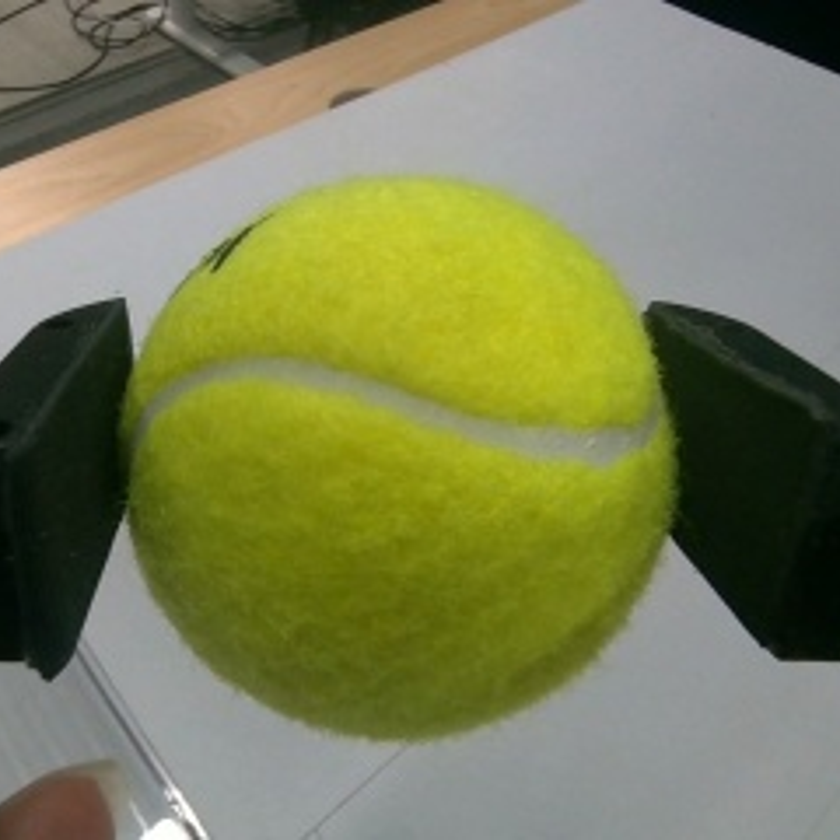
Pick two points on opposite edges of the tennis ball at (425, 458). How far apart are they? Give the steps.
Actual size ~ 6.5 cm
Edge pixels: (127, 458), (670, 458)
Size in pixels = 670 - 127 = 543 px
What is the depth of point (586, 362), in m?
0.082
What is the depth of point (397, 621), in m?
0.079
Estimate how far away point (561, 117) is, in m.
0.462
